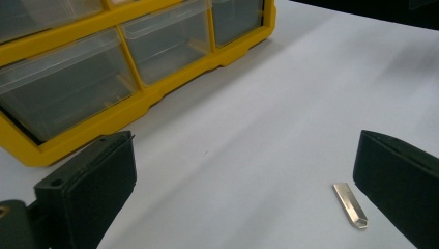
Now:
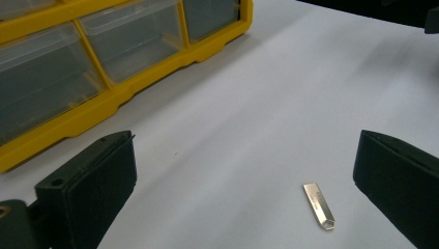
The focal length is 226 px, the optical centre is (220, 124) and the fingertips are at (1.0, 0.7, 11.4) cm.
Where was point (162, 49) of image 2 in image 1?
[188, 53]
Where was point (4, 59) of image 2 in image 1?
[56, 61]
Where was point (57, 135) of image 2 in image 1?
[94, 133]
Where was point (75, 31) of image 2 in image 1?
[116, 36]
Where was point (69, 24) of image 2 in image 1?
[112, 29]
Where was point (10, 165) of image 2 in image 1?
[53, 160]
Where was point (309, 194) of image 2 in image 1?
[340, 194]
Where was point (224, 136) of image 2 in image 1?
[251, 136]
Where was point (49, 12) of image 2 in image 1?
[96, 19]
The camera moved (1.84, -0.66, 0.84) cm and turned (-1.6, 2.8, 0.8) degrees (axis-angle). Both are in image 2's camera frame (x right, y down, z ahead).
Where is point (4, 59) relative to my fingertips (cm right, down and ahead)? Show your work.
In image 1: (56, 61)
Lens distortion: small
Without the rotation = (56, 61) rotated by (1.6, -2.8, -0.8) degrees = (36, 54)
Shift in x = 36 - 4 = 32 px
Pixels from centre = 36 - 220 = -184 px
Depth = (focal length * move right - pixels from centre * move ahead) / shift = (226 * 1.84 - (-184) * 0.84) / 32 = (415.84 - (-154.56)) / 32 = 570.4 / 32 = 17.8 cm
Right of the camera ≈ -17.2 cm
Down from the camera ≈ -5.2 cm
Offset = (right, down, depth) - fingertips = (-17.2, -5.2, 17.8) - (1.0, 0.7, 11.4) = (-18.2, -5.9, 6.4) cm
Between the fingers? no
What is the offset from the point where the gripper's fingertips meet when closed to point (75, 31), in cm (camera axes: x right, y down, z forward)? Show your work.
In image 1: (116, 36)
Lens distortion: small
Without the rotation = (116, 36) rotated by (1.6, -2.8, -0.8) degrees = (100, 28)
Shift in x = 100 - 75 = 25 px
Pixels from centre = 100 - 220 = -120 px
Depth = (focal length * move right - pixels from centre * move ahead) / shift = (226 * 1.84 - (-120) * 0.84) / 25 = (415.84 - (-100.8)) / 25 = 516.64 / 25 = 20.7 cm
Right of the camera ≈ -13.5 cm
Down from the camera ≈ -8.6 cm
Offset = (right, down, depth) - fingertips = (-13.5, -8.6, 20.7) - (1.0, 0.7, 11.4) = (-14.5, -9.3, 9.3) cm
Between the fingers? no
